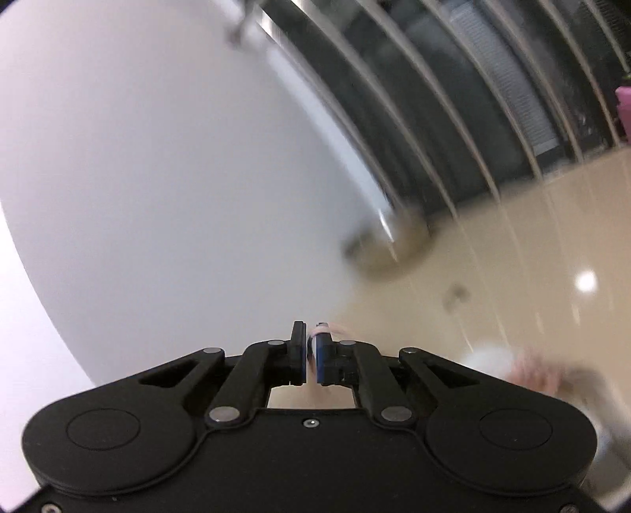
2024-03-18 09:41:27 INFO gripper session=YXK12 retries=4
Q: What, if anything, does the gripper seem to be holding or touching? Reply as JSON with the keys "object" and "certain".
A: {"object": "something small and pale pink at the fingertips", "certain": false}
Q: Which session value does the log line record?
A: YXK12
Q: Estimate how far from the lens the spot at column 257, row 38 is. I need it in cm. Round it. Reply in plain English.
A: 81 cm from the camera.
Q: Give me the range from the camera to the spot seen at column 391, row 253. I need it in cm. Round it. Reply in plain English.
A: Its depth is about 66 cm.
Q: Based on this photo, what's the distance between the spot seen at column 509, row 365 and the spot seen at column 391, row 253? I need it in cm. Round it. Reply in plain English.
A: My estimate is 44 cm.
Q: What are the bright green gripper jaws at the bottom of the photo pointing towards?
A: The gripper jaws are black, not bright green, and they point up into the scene.
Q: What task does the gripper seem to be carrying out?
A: Unclear, perhaps handling something small
